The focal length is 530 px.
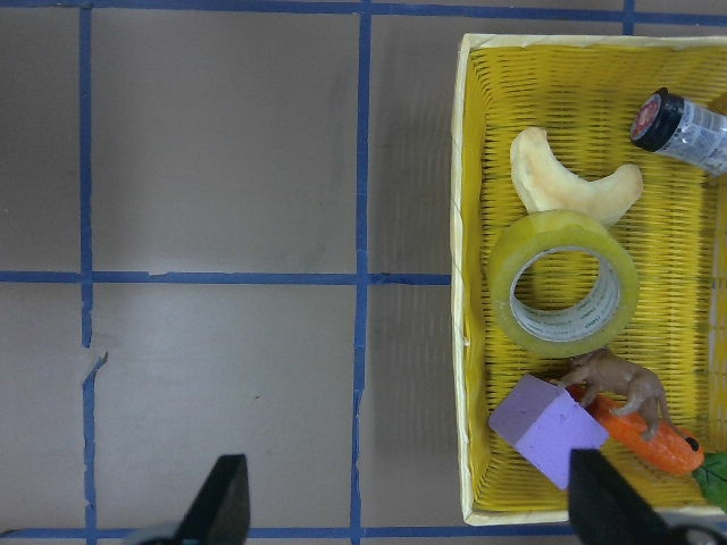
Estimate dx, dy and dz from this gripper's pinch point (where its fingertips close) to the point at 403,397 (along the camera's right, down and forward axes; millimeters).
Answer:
(24, 57, 327)

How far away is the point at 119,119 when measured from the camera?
46.1cm

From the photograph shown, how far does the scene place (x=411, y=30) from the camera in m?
0.464

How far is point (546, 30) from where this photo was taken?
0.469 meters

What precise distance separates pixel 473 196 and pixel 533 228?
6.1 centimetres

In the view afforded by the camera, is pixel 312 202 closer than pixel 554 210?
No

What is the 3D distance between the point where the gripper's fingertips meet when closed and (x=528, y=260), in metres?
0.277

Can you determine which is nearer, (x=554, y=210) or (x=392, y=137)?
(x=554, y=210)

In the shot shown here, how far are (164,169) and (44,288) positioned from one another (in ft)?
0.498

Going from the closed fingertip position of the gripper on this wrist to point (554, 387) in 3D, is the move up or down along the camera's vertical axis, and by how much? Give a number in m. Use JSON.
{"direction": "down", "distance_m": 0.035}

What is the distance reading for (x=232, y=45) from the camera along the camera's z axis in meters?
0.459

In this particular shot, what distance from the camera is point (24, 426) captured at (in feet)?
1.572

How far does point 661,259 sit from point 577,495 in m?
0.408

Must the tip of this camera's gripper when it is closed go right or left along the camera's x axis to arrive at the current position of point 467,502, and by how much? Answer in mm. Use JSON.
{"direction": "right", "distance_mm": 68}

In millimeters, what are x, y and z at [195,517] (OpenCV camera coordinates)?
(-36, 52, 113)

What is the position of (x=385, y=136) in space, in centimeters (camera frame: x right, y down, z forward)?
(1.8, -12.3, 47.0)

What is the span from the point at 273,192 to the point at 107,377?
0.226 metres

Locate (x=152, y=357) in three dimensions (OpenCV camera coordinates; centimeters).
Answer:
(-19.2, 7.5, 47.8)

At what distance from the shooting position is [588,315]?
435 millimetres

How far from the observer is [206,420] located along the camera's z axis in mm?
483

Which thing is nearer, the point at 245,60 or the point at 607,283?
the point at 607,283

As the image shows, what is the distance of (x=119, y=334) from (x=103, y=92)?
0.214m

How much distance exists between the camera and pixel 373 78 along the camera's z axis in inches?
18.35

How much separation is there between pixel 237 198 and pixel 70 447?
0.907 feet

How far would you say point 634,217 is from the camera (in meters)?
0.476
